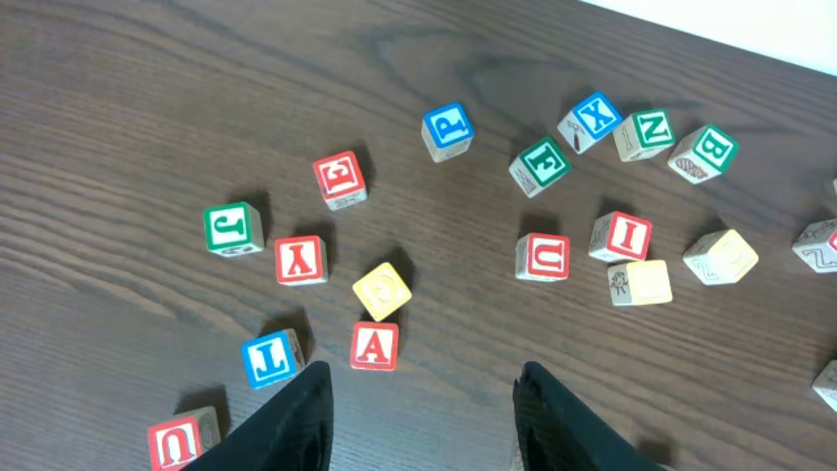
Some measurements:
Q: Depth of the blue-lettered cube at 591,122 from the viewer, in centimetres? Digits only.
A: 31.9
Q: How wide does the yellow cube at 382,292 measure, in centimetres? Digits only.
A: 3.0
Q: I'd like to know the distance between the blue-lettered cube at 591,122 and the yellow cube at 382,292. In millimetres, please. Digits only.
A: 200
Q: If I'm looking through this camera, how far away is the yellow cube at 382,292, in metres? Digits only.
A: 0.288
